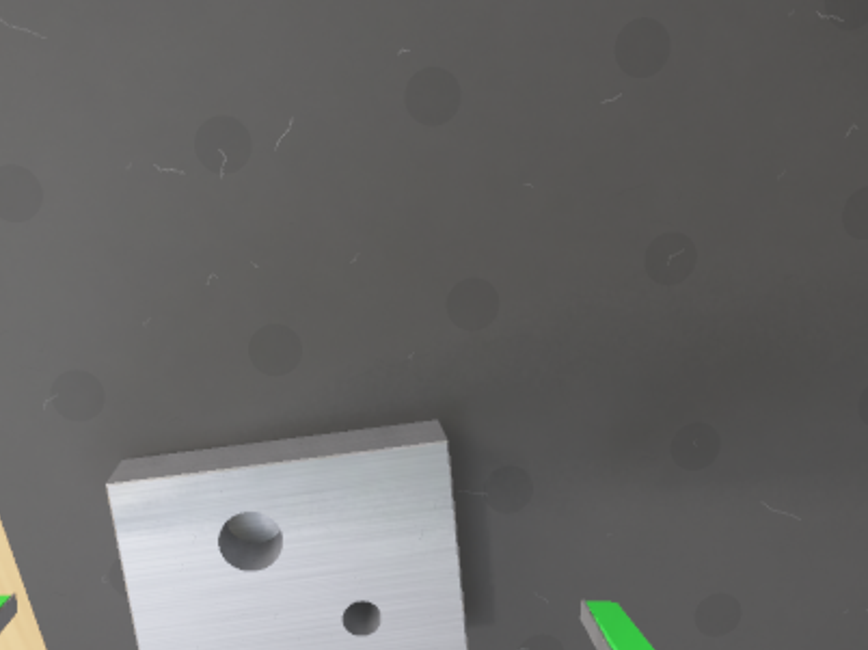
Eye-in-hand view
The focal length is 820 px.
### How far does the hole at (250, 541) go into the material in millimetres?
15

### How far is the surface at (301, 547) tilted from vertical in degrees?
90

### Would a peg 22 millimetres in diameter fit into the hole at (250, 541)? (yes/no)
no

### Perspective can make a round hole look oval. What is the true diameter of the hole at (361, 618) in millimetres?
9

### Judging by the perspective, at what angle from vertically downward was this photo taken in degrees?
13

